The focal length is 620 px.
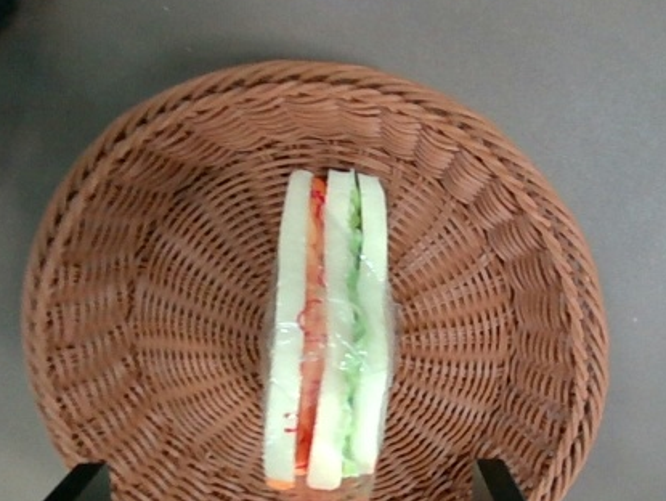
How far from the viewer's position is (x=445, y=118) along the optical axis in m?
0.271

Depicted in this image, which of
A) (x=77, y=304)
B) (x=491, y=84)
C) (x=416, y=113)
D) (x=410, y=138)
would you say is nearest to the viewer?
(x=416, y=113)

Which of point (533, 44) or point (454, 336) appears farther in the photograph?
point (454, 336)

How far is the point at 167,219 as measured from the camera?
1.134 feet

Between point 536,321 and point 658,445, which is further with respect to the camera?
point 658,445

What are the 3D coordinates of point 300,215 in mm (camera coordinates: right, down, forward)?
(-15, -16, 294)

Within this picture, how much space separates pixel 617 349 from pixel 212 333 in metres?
0.229

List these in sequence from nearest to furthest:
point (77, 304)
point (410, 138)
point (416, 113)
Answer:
point (416, 113)
point (410, 138)
point (77, 304)

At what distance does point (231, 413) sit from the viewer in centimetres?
36.5

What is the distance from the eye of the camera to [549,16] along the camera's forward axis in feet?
1.002

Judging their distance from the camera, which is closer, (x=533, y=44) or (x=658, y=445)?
(x=533, y=44)

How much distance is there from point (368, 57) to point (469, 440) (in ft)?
0.719

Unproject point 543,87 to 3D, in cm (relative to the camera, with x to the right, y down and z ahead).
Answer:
(10.8, -8.3, 31.4)

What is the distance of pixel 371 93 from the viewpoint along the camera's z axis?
27.0 centimetres

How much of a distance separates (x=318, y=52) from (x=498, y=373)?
198 mm

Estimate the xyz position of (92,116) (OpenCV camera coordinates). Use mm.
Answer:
(-131, -73, 351)

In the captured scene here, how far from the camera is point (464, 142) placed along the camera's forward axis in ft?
0.884

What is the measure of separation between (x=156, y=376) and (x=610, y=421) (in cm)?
26.8

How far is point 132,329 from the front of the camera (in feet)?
1.203

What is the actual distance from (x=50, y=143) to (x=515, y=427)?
301mm

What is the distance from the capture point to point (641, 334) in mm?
336

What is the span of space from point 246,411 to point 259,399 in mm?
13

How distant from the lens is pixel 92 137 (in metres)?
0.354
